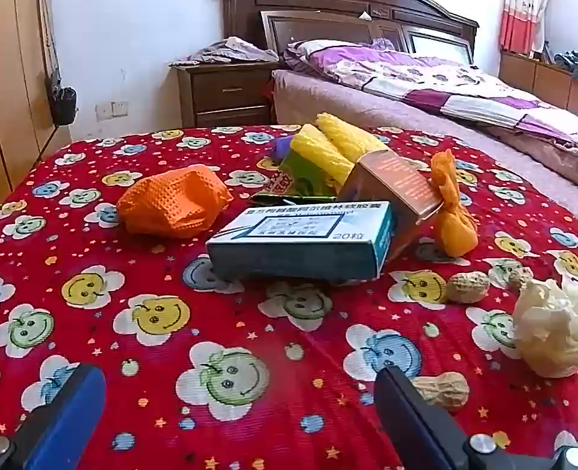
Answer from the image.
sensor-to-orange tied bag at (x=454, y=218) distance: 211 millimetres.
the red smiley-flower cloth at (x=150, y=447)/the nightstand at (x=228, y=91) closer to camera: The red smiley-flower cloth.
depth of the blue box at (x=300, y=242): 167 millimetres.
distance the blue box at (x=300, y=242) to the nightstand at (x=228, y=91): 1690 millimetres.
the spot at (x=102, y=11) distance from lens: 1475 millimetres.
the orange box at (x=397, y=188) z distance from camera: 195 millimetres.
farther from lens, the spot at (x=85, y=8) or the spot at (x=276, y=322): The spot at (x=85, y=8).
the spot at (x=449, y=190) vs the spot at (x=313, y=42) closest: The spot at (x=449, y=190).
